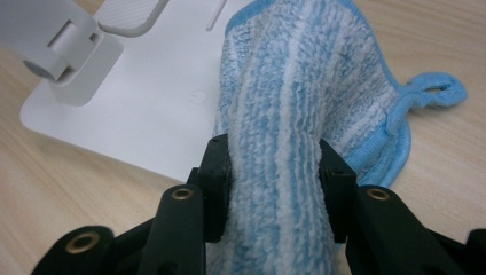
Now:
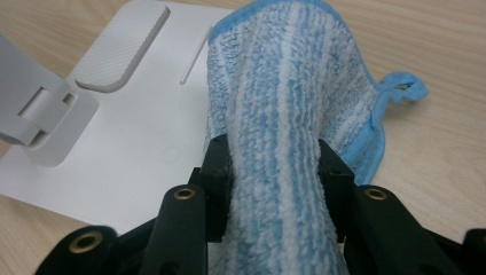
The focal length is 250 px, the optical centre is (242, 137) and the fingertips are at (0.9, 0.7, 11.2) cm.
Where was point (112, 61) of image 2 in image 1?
[137, 3]
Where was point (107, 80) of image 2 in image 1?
[131, 24]
